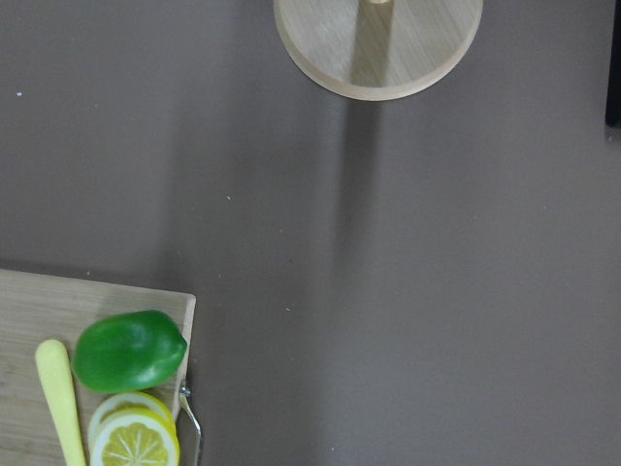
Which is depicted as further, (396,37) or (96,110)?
(96,110)

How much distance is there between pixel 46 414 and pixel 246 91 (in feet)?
0.881

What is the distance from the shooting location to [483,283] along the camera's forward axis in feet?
1.034

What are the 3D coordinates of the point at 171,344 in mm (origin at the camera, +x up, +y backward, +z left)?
(-69, -273, 86)

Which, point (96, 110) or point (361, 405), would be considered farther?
point (96, 110)

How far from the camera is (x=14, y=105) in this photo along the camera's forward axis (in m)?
0.342

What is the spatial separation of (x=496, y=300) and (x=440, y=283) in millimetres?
40

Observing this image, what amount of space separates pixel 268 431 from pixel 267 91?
0.805ft

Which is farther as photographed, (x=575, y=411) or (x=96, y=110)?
(x=96, y=110)

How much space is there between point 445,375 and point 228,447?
162 millimetres

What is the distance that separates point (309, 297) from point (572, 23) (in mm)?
274

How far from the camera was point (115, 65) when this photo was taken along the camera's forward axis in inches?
13.35

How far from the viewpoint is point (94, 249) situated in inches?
13.06

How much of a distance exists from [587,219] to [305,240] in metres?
0.199

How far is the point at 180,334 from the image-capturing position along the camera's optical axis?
0.931 ft

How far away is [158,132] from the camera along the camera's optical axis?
1.097ft

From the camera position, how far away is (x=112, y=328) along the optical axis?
268mm

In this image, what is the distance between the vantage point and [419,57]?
316mm

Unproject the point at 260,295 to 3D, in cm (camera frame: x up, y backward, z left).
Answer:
(-4.6, -32.3, 3.7)

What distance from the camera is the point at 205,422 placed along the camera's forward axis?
1.050 feet

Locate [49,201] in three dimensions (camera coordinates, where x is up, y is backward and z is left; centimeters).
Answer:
(2.3, -33.6, 19.6)
